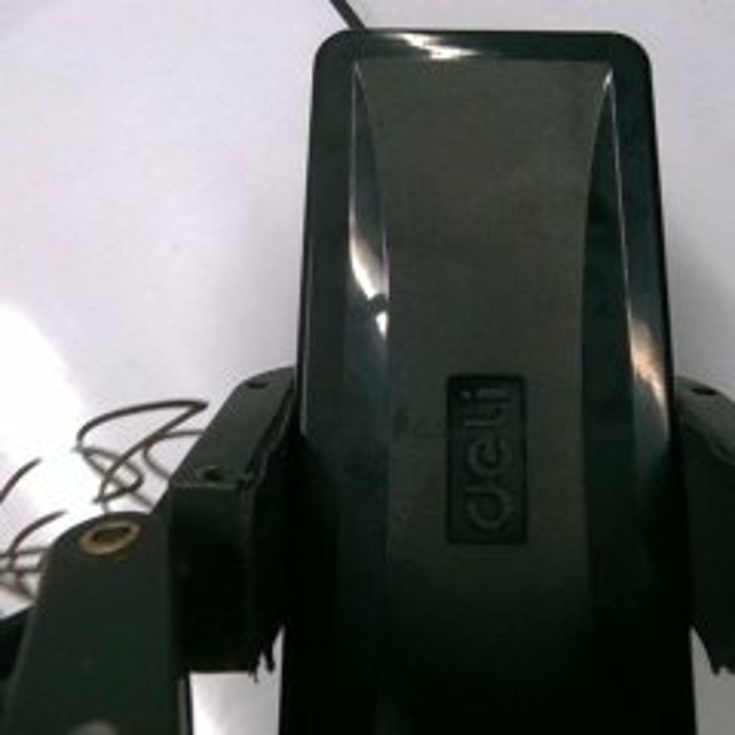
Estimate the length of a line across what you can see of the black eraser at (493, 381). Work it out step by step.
Physical size: about 4.2 cm
Edges: (299, 383), (669, 380)
Apparent size = sqrt((669 - 299)^2 + (383 - 380)^2) = 370 px
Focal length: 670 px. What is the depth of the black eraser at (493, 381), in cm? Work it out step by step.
Depth = focal length * physical size / apparent size = 670 * 4.2 / 370 = 7.6 cm
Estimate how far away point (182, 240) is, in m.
0.146
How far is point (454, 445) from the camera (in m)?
0.074
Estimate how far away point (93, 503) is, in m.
0.130
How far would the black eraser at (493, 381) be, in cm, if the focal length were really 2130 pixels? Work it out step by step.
Depth = focal length * physical size / apparent size = 2130 * 4.2 / 370 = 24.2 cm
